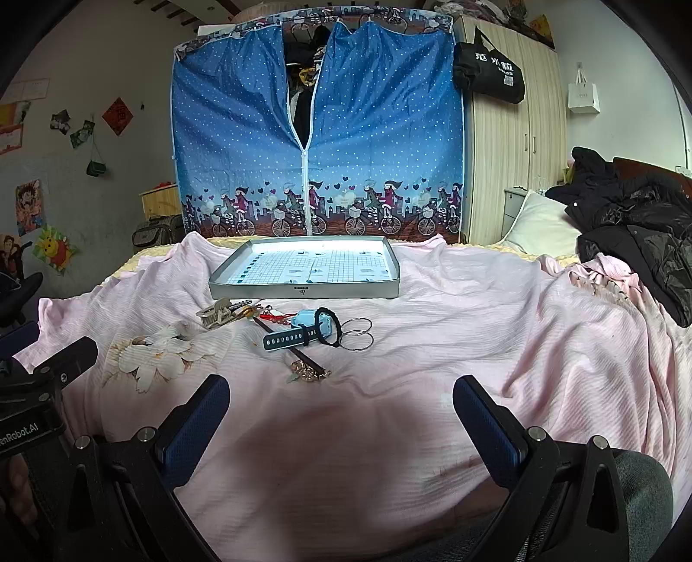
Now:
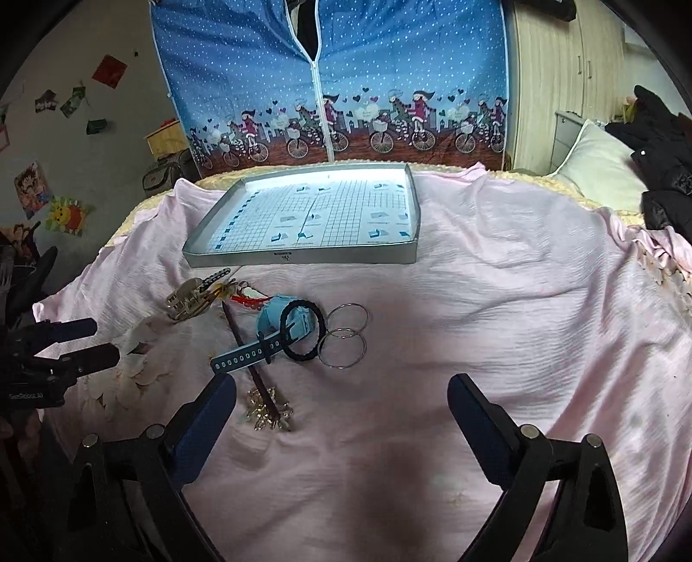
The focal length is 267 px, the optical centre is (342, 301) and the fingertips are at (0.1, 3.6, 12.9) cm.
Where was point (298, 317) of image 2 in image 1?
[324, 319]
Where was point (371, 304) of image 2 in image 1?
[371, 318]
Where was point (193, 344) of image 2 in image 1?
[235, 336]
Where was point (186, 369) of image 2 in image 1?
[232, 351]
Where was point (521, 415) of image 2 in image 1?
[487, 363]
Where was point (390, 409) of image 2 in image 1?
[399, 367]
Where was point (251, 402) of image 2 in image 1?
[296, 368]
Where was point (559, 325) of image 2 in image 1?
[506, 320]
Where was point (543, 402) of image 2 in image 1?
[502, 353]
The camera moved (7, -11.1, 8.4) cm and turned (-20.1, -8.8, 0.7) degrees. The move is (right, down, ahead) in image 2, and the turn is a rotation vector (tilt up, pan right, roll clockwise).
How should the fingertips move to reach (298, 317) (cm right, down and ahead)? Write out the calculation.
Same point in image 1: (324, 319)
Lens distortion: small
Corrected for the turn = (324, 319) rotated by (20.1, 8.8, -0.7) degrees = (365, 223)
Disparity in y = 223 - 317 = -94 px
Pixels from centre = 223 - 301 = -78 px
Depth = (focal length · move down - pixels from centre · move ahead) / disparity = (267 · (-11.1) - (-78) · 8.4) / (-94) = (-2963.7 - (-655.2)) / (-94) = -2308.5 / (-94) = 24.6 cm
Right of the camera = (x - centre x) · depth / focal length = (298 - 342) · 24.6 / 267 = -4.1 cm
Down from the camera = (y - centre y) · depth / focal length = (317 - 301) · 24.6 / 267 = 1.5 cm
From the fingertips = (right, down, depth) - fingertips = (-4.1, 1.5, 24.6) - (0.1, 3.6, 12.9) = (-4.2, -2.1, 11.7) cm
Would the fingertips close on that exact spot? no
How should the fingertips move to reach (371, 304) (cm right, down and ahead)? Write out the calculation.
Same point in image 1: (371, 318)
Lens distortion: small
Corrected for the turn = (371, 318) rotated by (20.1, 8.8, -0.7) degrees = (416, 220)
Disparity in y = 220 - 304 = -84 px
Pixels from centre = 220 - 301 = -81 px
Depth = (focal length · move down - pixels from centre · move ahead) / disparity = (267 · (-11.1) - (-81) · 8.4) / (-84) = (-2963.7 - (-680.4)) / (-84) = -2283.3 / (-84) = 27.2 cm
Right of the camera = (x - centre x) · depth / focal length = (371 - 342) · 27.2 / 267 = 3.0 cm
Down from the camera = (y - centre y) · depth / focal length = (304 - 301) · 27.2 / 267 = 0.3 cm
From the fingertips = (right, down, depth) - fingertips = (3.0, 0.3, 27.2) - (0.1, 3.6, 12.9) = (2.9, -3.3, 14.3) cm
Would the fingertips close on that exact spot? no
